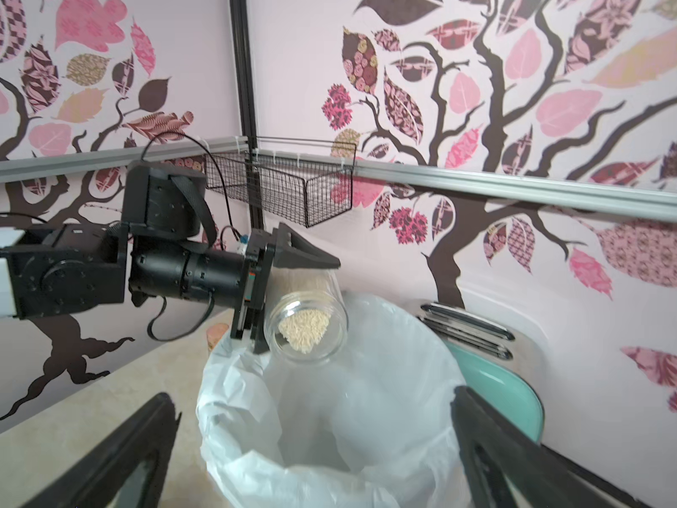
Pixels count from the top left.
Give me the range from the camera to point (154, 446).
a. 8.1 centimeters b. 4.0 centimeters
a

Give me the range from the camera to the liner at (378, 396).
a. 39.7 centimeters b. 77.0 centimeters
a

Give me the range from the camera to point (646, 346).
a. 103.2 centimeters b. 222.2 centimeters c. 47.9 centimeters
c

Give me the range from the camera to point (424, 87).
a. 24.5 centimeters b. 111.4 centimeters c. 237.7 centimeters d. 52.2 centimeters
d

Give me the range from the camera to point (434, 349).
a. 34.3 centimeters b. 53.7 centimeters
a

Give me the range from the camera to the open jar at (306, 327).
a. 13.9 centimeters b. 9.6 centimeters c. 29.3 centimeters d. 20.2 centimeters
c

